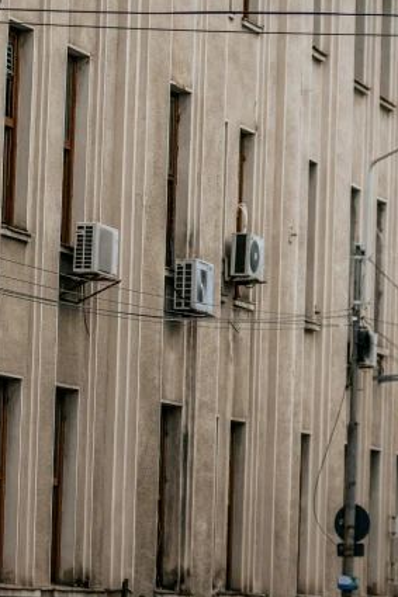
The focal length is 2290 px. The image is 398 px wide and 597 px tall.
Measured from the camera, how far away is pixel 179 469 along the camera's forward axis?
3242 cm

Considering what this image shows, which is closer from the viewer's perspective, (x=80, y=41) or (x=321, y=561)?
(x=80, y=41)

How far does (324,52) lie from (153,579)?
11.2 metres

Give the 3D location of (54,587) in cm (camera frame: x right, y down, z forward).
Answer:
(-181, 363, 2870)

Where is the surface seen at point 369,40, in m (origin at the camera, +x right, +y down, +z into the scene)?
(3.08, -4.68, 41.35)

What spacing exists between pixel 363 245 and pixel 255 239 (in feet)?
7.15

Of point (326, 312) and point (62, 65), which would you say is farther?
point (326, 312)

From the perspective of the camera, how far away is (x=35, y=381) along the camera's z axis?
28223 mm

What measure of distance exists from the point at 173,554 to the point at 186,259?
4191 mm

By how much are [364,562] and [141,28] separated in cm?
1386

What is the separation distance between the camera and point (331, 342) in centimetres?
3893

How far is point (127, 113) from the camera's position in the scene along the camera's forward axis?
101ft

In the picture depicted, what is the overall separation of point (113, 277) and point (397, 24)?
14.7 metres

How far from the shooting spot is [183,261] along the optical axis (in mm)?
31981

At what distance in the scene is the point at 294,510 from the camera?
37.0 metres

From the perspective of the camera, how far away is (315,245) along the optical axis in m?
38.4

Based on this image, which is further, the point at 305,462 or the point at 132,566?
the point at 305,462

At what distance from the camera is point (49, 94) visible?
94.3 ft

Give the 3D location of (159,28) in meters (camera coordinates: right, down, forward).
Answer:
(-0.53, -3.63, 30.77)

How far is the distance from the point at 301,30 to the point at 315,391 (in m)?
6.05

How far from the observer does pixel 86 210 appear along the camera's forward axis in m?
29.9
